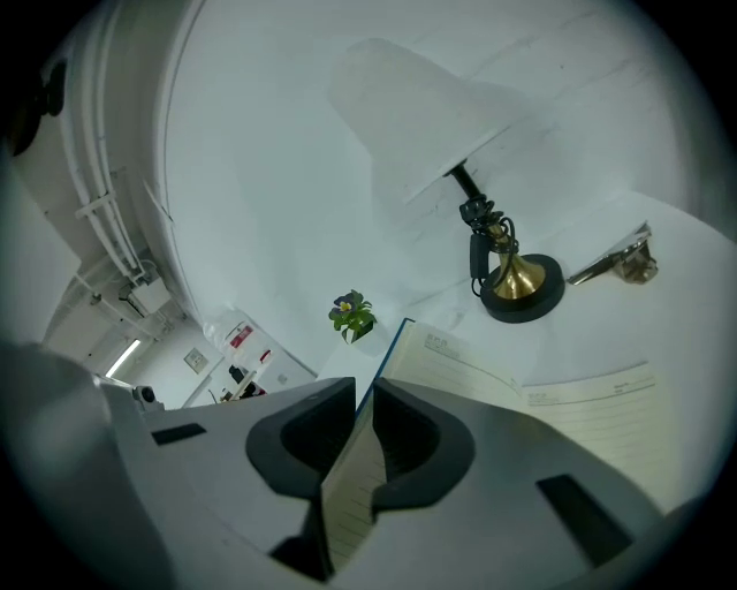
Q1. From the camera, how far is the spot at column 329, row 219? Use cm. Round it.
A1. 40

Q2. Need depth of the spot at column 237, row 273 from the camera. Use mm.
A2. 745

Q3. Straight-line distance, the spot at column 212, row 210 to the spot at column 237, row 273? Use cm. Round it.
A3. 32

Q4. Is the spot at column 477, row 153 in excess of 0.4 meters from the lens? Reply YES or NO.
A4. NO

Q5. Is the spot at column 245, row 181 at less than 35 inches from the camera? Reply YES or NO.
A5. YES

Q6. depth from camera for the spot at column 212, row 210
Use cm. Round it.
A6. 55

